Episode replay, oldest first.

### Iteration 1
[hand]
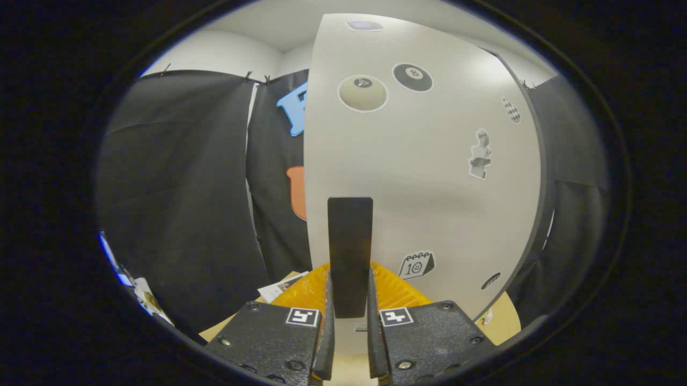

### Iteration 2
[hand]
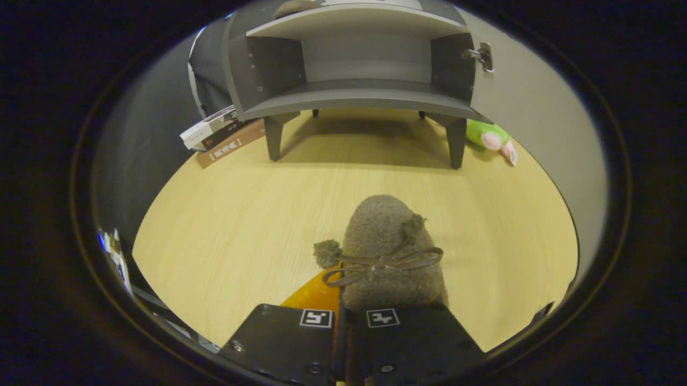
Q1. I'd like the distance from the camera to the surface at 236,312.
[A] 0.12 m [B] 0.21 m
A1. A

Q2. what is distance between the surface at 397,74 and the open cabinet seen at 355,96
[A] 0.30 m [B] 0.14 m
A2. A

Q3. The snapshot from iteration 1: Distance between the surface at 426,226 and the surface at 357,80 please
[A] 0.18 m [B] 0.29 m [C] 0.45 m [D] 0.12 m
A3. A

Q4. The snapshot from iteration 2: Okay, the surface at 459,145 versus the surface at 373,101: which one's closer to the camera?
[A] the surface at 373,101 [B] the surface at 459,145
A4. A

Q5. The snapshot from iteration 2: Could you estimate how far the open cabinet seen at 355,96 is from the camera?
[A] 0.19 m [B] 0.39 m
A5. A

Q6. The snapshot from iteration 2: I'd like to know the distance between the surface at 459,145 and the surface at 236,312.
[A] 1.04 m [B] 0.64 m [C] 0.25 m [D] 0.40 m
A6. D

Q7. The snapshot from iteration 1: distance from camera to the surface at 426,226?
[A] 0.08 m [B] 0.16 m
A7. B

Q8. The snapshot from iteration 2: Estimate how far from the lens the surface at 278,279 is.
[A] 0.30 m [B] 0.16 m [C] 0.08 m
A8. B

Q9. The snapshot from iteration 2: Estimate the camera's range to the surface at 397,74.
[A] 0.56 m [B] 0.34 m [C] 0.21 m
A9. B

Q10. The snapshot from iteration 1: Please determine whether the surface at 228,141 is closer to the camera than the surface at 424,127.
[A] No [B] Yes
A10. A

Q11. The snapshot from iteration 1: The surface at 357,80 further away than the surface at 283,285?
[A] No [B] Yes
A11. A

